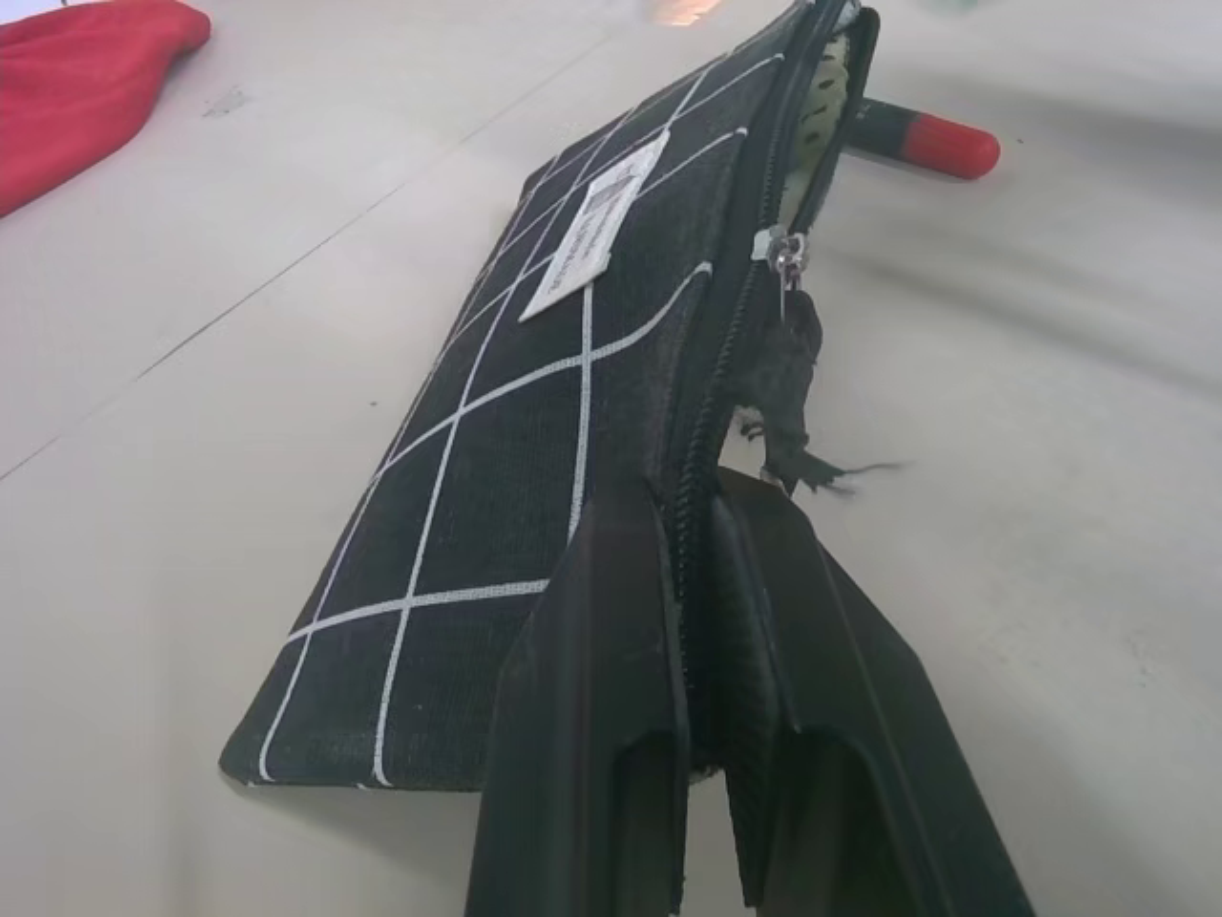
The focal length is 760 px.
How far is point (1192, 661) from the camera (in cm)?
14.7
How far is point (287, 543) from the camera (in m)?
0.191
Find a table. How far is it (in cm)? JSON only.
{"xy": [230, 383], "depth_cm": 23.9}
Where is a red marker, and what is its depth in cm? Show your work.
Position in the image: (925, 140)
Edges: (918, 166), (932, 115)
Apparent size = √((932 − 918)² + (166 − 115)²) = 53 px
Actual size ≈ 1.9 cm
Depth = focal length × actual size ÷ apparent size = 760 × 1.9 ÷ 53 = 27.2 cm
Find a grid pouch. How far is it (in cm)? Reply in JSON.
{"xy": [554, 442], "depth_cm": 12.9}
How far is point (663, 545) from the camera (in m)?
0.073
